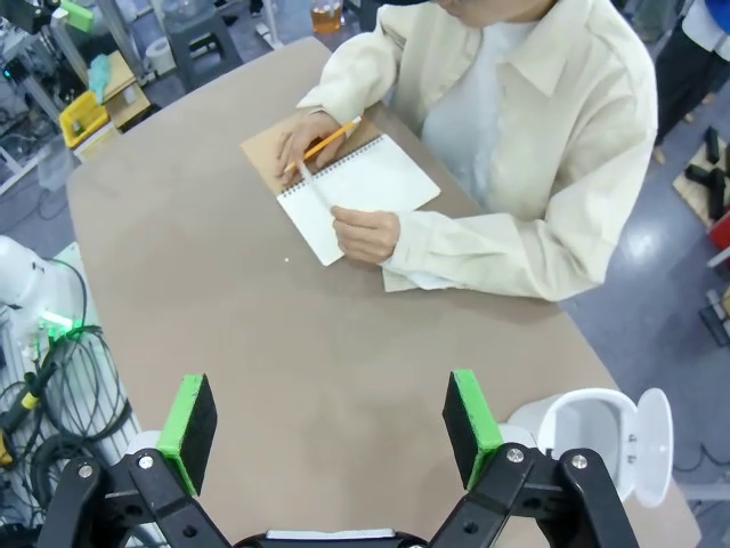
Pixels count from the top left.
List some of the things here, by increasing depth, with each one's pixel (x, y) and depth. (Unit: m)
white trash bin: [634, 442]; 0.355 m
spiral notebook: [378, 175]; 0.626 m
teal glove: [99, 71]; 1.466 m
gray plastic stool: [211, 27]; 1.597 m
yellow plastic basket: [90, 115]; 1.609 m

